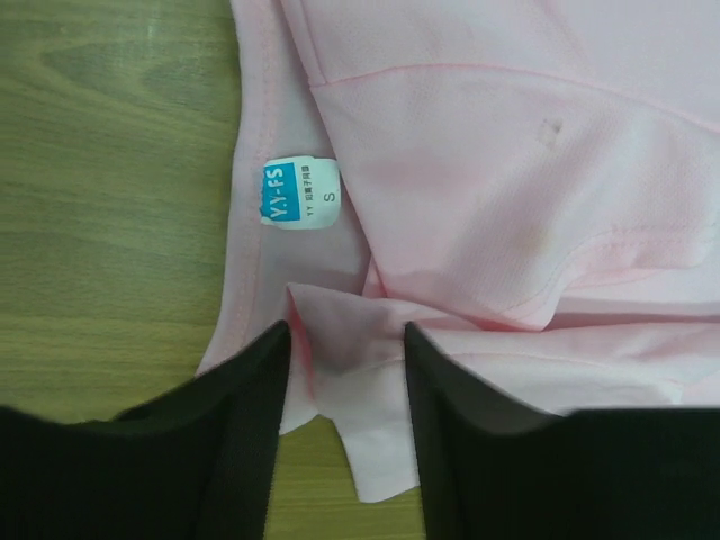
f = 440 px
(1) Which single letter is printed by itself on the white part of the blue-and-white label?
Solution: S
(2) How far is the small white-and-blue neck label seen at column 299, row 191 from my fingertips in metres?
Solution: From the end effector fingertips to the small white-and-blue neck label seen at column 299, row 191 it is 0.052m.
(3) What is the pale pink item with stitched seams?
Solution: A piece of clothing
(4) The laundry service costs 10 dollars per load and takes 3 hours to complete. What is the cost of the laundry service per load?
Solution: The laundry service costs 10 dollars per load.
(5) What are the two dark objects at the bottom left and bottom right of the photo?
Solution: They are the fingers of a gripper.
